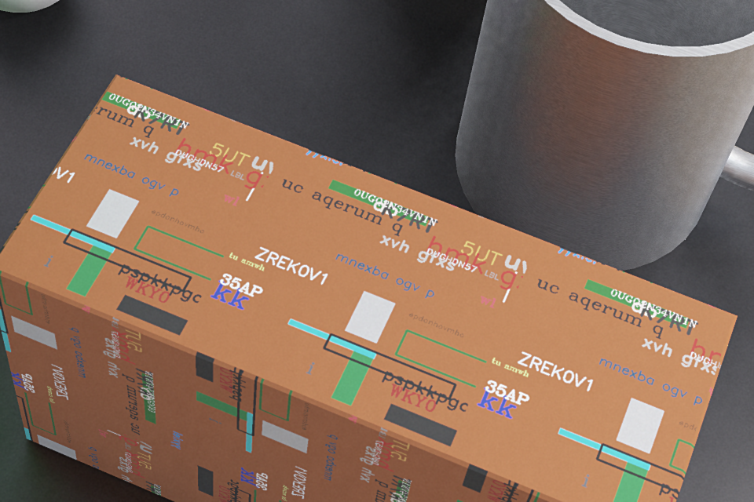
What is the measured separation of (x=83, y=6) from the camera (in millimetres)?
499

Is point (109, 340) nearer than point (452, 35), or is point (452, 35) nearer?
point (109, 340)

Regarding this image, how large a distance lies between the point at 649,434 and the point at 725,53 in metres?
0.100

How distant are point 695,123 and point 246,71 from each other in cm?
15.2

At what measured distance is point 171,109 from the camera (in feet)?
1.218

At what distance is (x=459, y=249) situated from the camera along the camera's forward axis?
14.07 inches

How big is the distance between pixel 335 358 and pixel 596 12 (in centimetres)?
18.5

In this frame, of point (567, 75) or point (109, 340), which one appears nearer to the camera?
point (109, 340)

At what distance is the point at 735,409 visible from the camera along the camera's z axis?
442 mm

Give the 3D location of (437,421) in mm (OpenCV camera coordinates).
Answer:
(13, 36, 334)

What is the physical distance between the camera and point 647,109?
39.5 centimetres

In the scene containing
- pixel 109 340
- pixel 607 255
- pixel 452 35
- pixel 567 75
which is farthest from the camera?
pixel 452 35

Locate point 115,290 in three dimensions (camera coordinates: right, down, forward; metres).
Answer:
(-0.057, 0.009, 0.344)

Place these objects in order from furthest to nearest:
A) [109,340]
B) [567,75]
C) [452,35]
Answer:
1. [452,35]
2. [567,75]
3. [109,340]

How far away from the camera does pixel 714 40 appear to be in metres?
0.459

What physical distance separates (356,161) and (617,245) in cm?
8.4

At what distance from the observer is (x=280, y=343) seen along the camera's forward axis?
13.40 inches

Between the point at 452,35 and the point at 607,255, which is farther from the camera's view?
the point at 452,35

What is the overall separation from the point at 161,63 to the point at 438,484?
201mm

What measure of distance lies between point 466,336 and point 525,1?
0.310ft

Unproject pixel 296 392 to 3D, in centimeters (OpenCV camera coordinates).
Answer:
(-1.7, 3.0, 33.5)

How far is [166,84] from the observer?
0.485 metres

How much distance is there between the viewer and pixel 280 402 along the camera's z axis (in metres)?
0.340
